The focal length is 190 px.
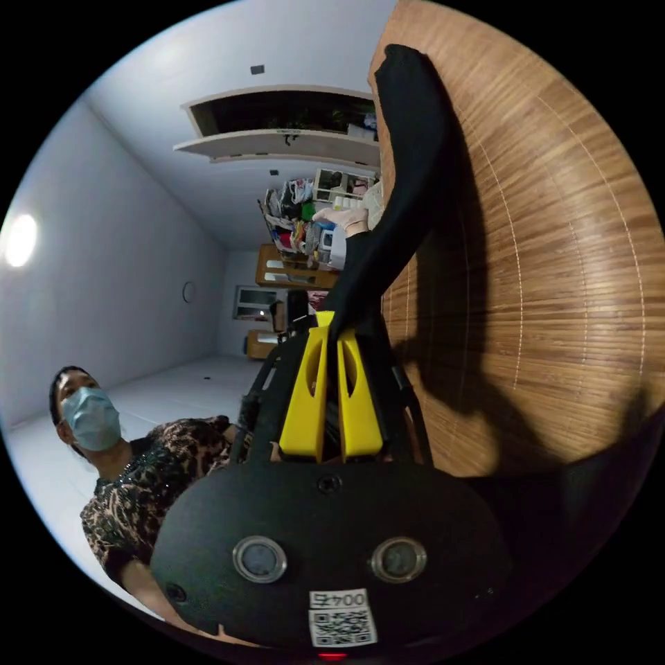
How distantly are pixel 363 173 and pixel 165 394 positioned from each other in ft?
13.103

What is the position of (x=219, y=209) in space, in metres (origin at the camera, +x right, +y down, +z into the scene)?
(-2.239, -2.520, 2.908)

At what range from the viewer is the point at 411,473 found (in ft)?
0.154

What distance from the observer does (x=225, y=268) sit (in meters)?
5.088

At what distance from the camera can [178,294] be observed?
316.6 cm

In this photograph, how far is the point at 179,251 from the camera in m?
2.885

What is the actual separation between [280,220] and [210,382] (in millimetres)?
2856

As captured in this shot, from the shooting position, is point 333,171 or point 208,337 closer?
point 333,171

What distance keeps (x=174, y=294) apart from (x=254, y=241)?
2.451m

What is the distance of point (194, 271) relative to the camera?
3596mm

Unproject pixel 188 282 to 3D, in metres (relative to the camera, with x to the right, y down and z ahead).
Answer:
(-3.202, -1.247, 3.458)

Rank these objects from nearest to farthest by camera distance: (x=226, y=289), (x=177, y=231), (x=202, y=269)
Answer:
(x=177, y=231) < (x=202, y=269) < (x=226, y=289)

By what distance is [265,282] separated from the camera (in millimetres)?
4733

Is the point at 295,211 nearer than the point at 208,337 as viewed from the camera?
Yes

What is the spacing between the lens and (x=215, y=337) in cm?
505.3

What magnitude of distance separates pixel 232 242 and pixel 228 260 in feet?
2.459

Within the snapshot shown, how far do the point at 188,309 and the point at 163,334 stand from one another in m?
0.989

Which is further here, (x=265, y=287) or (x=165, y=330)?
(x=265, y=287)

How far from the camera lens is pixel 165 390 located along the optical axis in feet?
6.961

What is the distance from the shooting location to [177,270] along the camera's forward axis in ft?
9.806

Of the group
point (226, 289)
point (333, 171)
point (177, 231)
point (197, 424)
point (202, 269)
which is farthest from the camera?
point (226, 289)

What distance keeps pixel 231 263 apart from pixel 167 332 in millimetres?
3011

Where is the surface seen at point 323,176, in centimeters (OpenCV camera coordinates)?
(-14.4, -210.7, 200.6)
